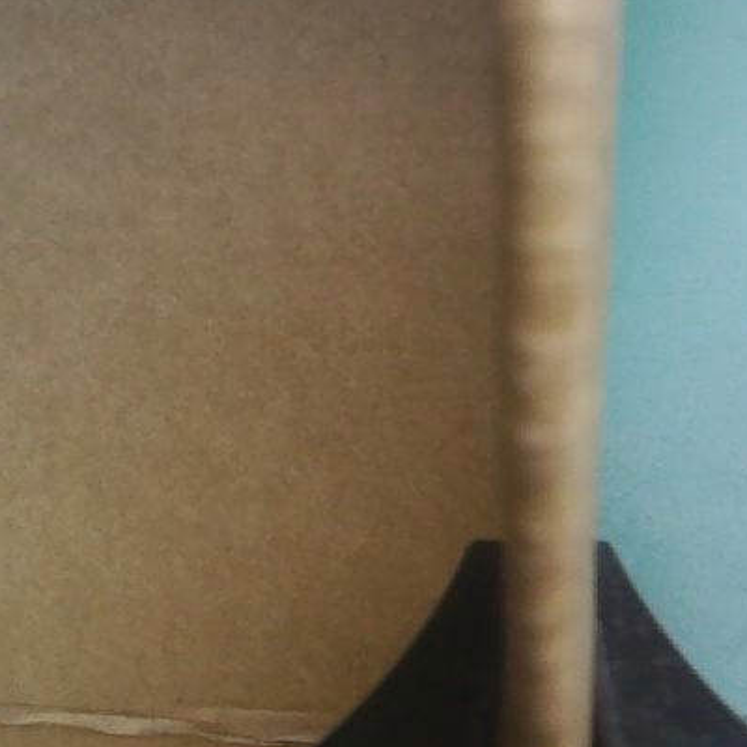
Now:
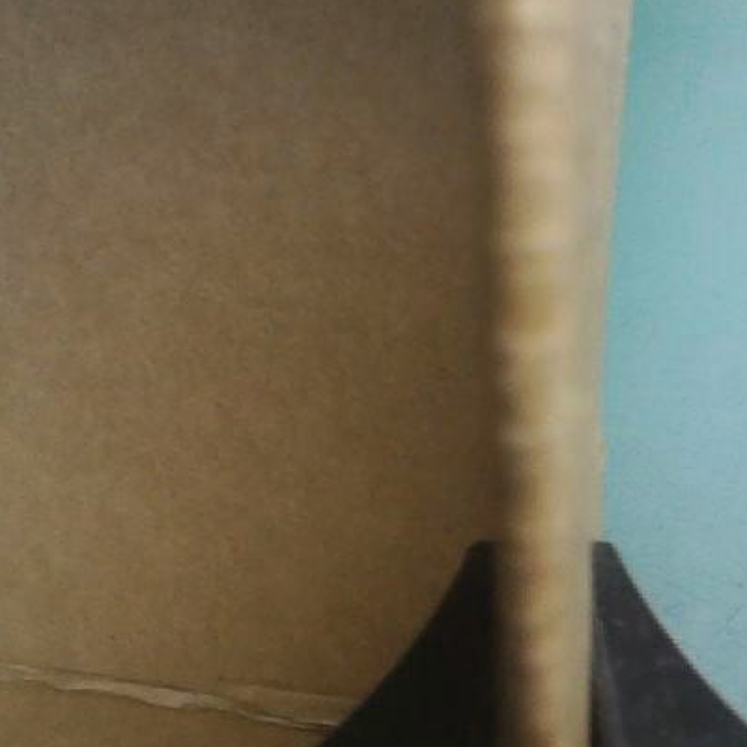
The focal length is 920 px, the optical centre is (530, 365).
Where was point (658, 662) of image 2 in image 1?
on the gripper
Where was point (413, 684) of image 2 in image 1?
on the gripper
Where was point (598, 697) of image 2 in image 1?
on the gripper
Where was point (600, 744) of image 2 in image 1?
on the gripper
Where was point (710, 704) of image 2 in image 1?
on the gripper
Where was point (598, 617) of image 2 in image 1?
on the gripper
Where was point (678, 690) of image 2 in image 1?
on the gripper
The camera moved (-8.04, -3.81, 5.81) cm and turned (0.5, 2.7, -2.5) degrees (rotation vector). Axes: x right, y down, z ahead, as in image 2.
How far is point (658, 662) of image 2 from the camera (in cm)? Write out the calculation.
In image 1: it moves with the camera, so can't triangulate
Estimated depth ≈ 8.9 cm
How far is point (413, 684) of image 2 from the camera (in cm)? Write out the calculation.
In image 1: it moves with the camera, so can't triangulate
Estimated depth ≈ 8.4 cm
